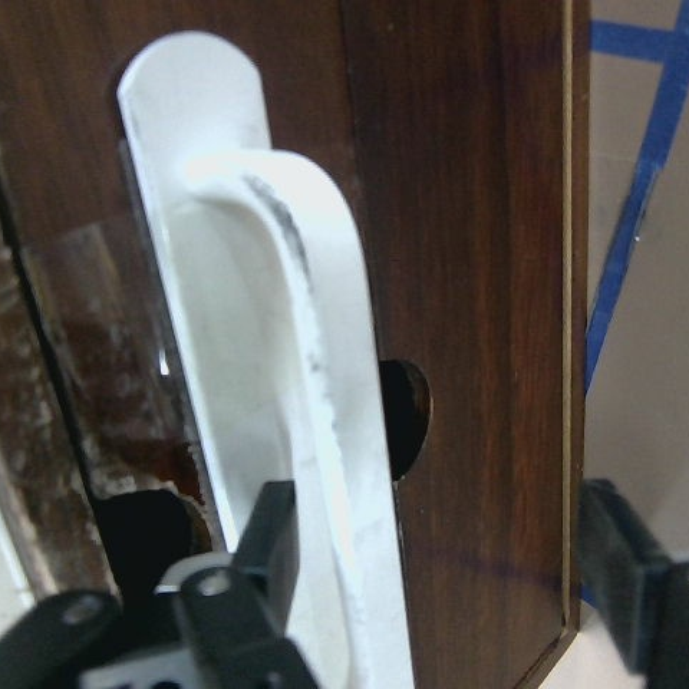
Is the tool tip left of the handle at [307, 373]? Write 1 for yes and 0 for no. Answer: 0
